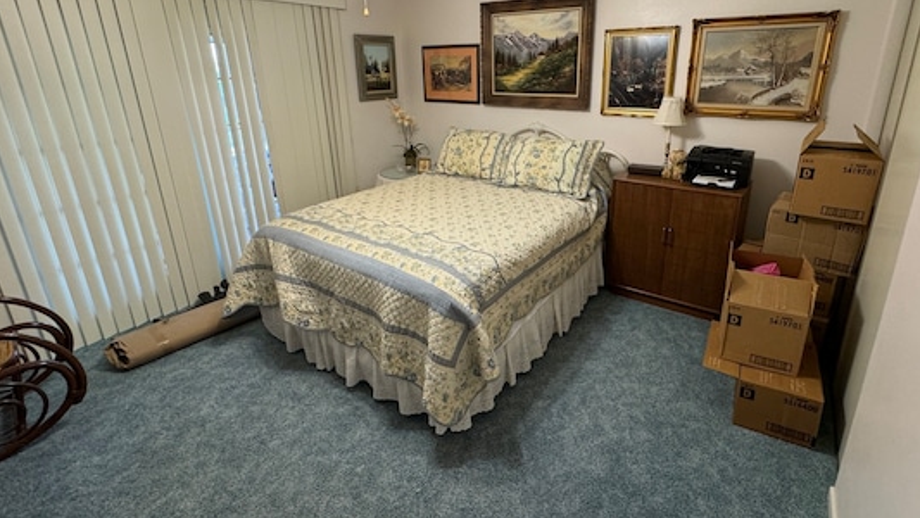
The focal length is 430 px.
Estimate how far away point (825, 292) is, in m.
2.189
